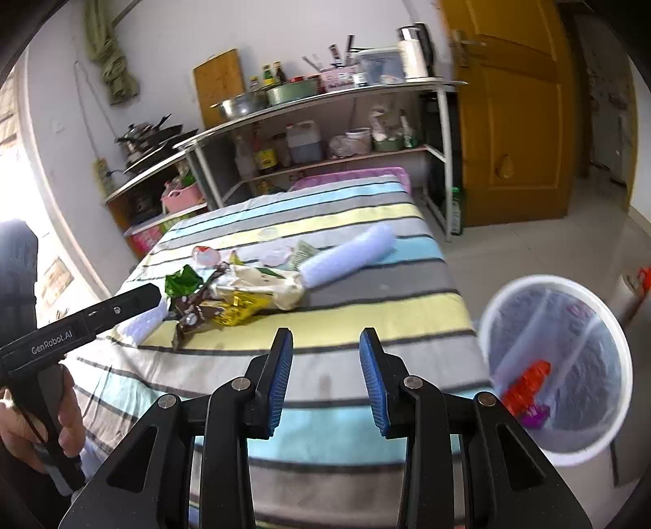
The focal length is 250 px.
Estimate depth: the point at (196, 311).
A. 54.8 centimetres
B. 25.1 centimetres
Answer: B
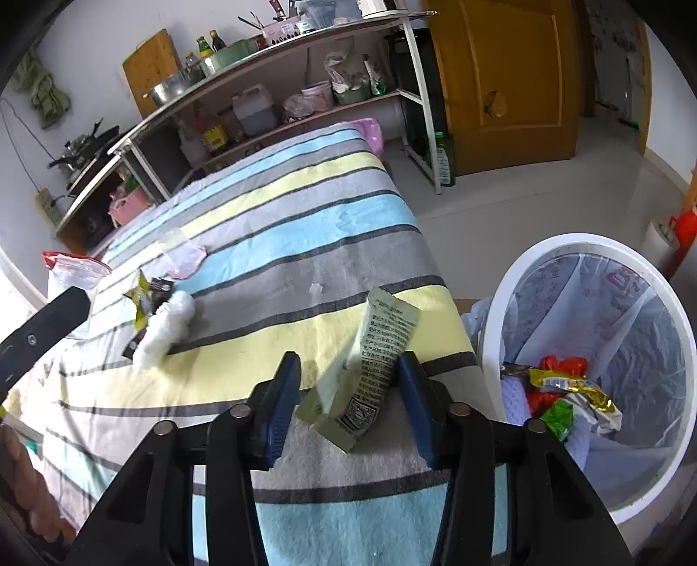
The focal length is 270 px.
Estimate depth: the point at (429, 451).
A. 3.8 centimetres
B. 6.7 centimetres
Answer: B
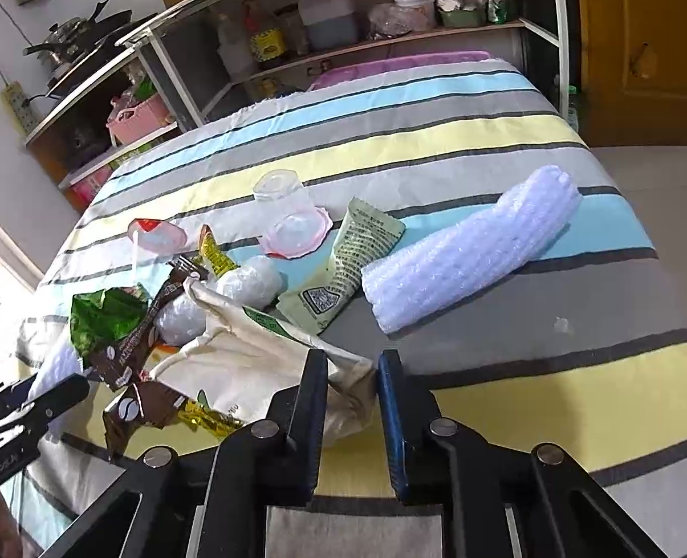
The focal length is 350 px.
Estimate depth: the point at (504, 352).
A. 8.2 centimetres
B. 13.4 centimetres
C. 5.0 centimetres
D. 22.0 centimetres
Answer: B
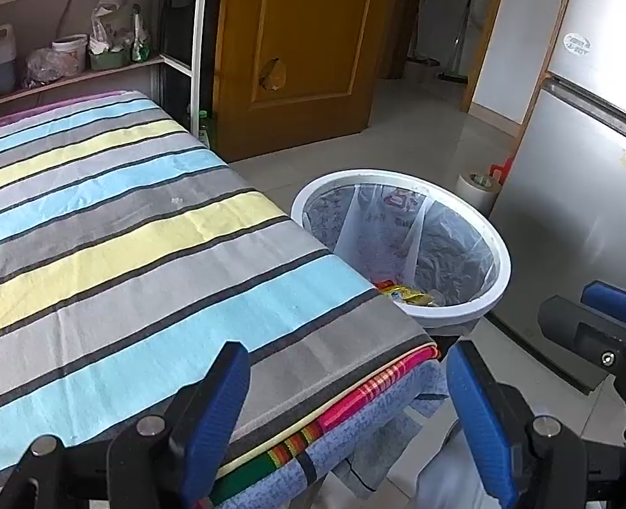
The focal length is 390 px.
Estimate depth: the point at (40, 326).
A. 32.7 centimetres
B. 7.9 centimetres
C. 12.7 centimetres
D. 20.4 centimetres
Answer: D
